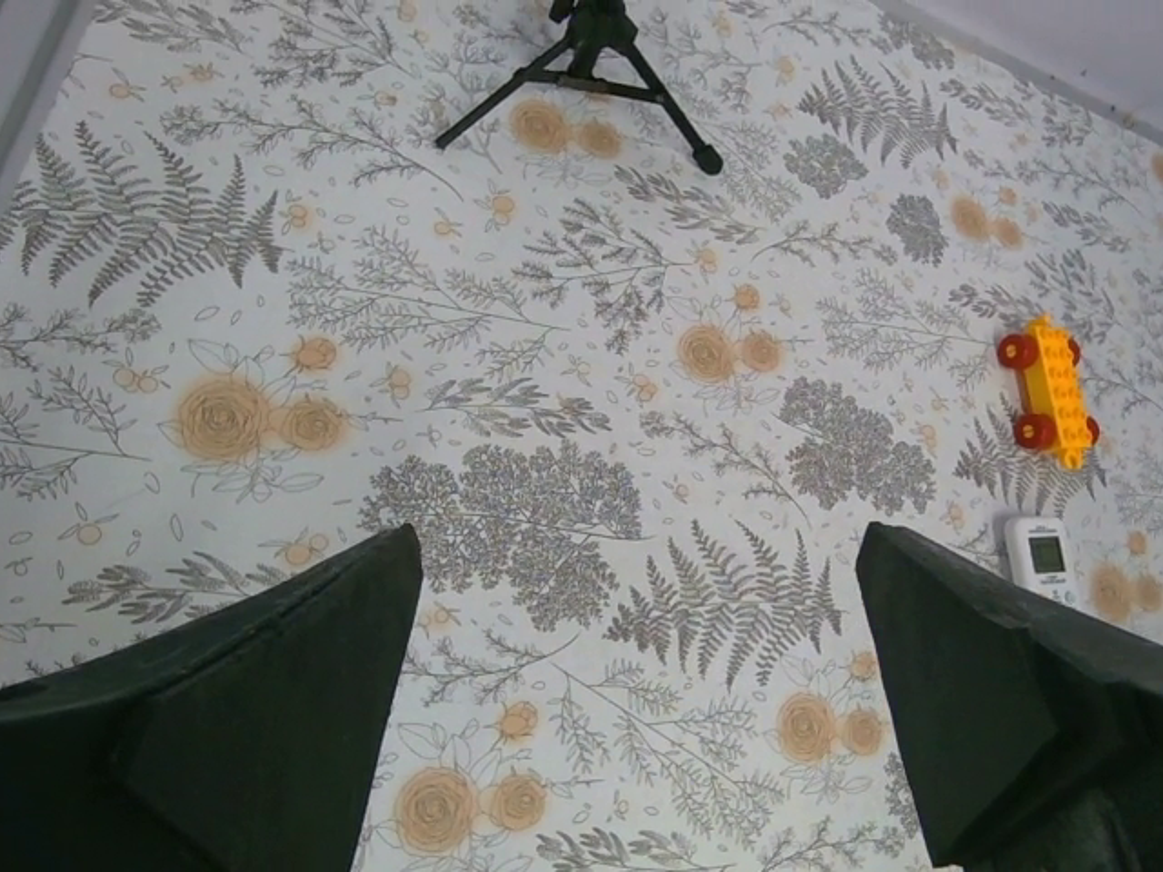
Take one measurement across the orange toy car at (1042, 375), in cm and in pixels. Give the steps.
Actual size: about 11.1 cm
Opposite edges: (1030, 324), (1065, 467)
Size in the image = sqrt((1065 - 1030)^2 + (467 - 324)^2) = 147 px
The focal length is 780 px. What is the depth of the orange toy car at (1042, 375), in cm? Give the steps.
Distance from the camera = focal length * actual size / size in the image = 780 * 11.1 / 147 = 58.9 cm
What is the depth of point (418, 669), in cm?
39.3
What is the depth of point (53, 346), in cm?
36.9
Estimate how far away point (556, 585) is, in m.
0.430
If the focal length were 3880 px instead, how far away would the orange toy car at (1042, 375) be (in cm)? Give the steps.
Distance from the camera = focal length * actual size / size in the image = 3880 * 11.1 / 147 = 293.0 cm
